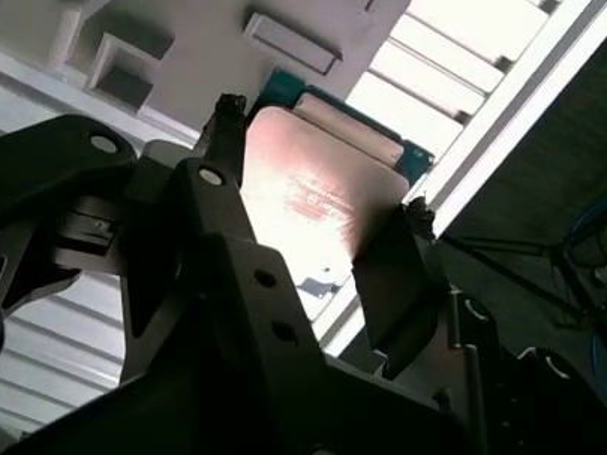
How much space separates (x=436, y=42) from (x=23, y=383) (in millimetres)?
443

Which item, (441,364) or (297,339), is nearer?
(297,339)

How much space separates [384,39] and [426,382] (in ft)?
0.914

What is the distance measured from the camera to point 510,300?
1510mm

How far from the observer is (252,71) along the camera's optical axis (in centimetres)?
35.8

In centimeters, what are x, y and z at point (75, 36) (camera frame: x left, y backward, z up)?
(8.5, -21.6, 7.1)

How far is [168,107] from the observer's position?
37.1cm

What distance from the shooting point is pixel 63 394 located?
52.3 centimetres

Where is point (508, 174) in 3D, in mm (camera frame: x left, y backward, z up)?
(-453, -1343, 118)

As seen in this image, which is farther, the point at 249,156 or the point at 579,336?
the point at 579,336

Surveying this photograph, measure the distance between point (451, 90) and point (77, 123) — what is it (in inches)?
12.11

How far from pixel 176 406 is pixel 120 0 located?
12.54 inches

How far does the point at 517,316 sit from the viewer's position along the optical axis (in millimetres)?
1542

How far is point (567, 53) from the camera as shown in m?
0.360

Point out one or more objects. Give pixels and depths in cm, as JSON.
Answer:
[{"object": "cpu", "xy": [316, 189], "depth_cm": 14.5}]

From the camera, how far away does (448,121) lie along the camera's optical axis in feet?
1.265

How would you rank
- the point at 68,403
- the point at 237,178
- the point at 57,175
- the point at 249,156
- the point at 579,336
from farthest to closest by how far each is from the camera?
the point at 579,336 > the point at 68,403 > the point at 249,156 > the point at 237,178 > the point at 57,175

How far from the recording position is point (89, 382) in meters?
0.515
